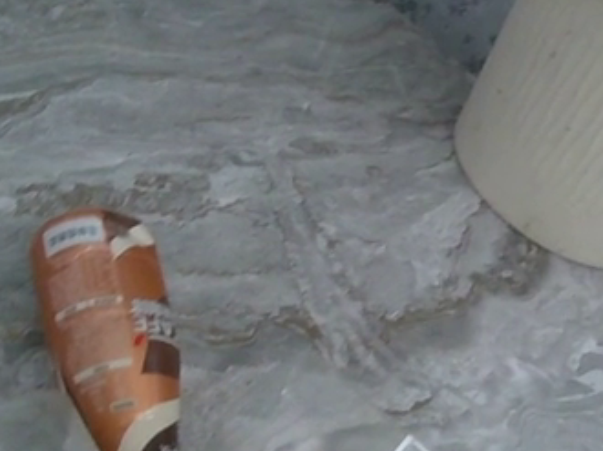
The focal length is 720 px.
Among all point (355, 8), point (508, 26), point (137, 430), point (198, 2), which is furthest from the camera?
point (355, 8)

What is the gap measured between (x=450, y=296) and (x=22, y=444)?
0.287m

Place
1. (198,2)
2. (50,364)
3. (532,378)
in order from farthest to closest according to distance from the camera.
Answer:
1. (198,2)
2. (532,378)
3. (50,364)

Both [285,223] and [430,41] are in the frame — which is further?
[430,41]

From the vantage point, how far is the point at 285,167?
1.776 ft

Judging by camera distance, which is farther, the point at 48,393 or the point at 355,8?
the point at 355,8

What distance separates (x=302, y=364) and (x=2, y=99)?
26.1 cm

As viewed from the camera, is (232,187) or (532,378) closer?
(532,378)

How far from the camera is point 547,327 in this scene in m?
0.507

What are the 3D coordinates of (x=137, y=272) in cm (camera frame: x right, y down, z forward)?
(-7.6, 2.3, 35.3)

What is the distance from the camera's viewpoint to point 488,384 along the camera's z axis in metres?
0.451

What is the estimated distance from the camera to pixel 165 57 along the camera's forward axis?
589 mm

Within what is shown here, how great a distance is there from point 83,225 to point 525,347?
30.1cm

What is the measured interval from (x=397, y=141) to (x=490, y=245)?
125mm

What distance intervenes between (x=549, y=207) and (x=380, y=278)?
0.532 ft

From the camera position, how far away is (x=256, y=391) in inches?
15.58

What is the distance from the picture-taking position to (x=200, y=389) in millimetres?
386

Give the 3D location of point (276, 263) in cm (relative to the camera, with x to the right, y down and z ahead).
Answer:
(-1.5, 2.5, 46.9)

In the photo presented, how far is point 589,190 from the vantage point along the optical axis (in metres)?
0.526

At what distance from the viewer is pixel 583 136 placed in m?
0.504

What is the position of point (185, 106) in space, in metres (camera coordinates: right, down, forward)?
(-0.083, -0.086, 0.551)

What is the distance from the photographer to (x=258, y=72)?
0.616 m

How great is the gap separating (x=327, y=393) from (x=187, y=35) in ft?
1.131
